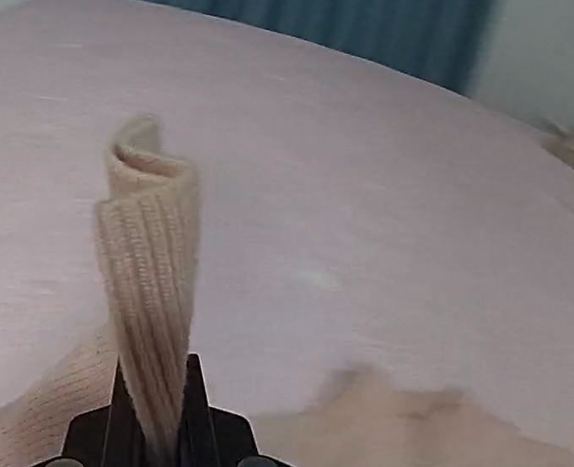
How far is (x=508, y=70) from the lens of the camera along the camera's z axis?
2106 millimetres

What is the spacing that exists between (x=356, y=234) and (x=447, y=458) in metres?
0.309

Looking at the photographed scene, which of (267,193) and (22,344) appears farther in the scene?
(267,193)

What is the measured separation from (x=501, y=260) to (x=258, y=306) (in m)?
0.415

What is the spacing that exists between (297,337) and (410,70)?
1.925 meters

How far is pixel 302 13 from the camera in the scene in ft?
6.493

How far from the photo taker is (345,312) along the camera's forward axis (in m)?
0.491

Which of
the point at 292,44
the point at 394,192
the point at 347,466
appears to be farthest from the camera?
the point at 292,44

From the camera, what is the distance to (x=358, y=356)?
1.465 feet

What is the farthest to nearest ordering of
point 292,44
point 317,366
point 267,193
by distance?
1. point 292,44
2. point 267,193
3. point 317,366

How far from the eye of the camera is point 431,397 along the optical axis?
0.414 metres

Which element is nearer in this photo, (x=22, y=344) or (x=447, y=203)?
(x=22, y=344)

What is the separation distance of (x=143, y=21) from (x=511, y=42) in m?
1.634

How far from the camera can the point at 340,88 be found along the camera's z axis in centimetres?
115.7

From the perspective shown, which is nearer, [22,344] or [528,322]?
[22,344]

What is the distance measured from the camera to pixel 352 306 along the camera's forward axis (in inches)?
19.80

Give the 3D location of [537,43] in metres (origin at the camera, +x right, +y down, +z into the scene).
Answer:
(1.175, -0.820, 2.039)

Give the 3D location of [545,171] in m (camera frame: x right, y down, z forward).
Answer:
(0.670, -0.151, 1.201)

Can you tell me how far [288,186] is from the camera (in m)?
0.664

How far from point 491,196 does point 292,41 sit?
2.683 ft

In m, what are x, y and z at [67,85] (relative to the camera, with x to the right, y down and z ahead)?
(-0.335, -0.235, 0.735)

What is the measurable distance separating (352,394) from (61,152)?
0.429 meters

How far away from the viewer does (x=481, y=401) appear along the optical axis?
448 mm
